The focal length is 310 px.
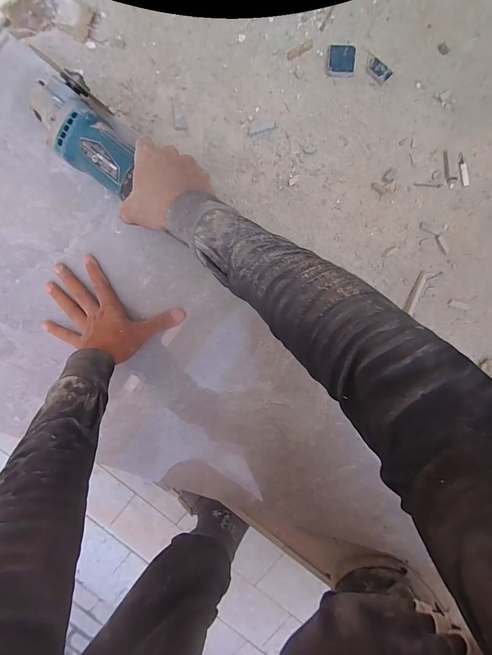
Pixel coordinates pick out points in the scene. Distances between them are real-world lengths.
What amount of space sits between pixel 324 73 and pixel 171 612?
73.9 centimetres

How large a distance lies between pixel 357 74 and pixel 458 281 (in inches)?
13.56

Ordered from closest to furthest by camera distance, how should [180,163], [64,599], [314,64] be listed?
[64,599], [180,163], [314,64]

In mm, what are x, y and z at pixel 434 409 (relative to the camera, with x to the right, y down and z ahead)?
(95, 41, 158)

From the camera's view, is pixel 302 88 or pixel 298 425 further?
pixel 302 88

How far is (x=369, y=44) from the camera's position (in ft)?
1.499

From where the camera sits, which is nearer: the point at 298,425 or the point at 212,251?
the point at 212,251

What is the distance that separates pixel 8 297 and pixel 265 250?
1.295 feet

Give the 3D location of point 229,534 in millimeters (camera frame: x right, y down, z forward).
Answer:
(-26, 329, 496)

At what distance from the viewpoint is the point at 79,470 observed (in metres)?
0.267

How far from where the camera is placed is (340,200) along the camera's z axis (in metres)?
0.483

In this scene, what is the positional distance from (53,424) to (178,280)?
0.223 m

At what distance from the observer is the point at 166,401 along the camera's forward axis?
429mm

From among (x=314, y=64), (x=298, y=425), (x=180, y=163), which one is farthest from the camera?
(x=314, y=64)

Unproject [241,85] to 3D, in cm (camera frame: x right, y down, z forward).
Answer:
(-0.7, -36.8, 47.6)

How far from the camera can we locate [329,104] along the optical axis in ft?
1.546

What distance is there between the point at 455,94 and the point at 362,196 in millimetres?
190

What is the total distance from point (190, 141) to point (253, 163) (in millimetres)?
102

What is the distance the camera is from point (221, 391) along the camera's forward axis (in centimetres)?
42.3

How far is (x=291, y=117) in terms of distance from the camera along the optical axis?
1.557 feet

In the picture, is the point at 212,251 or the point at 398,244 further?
the point at 398,244

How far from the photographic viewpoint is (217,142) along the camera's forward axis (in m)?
0.485

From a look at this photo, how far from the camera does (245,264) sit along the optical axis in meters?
0.247
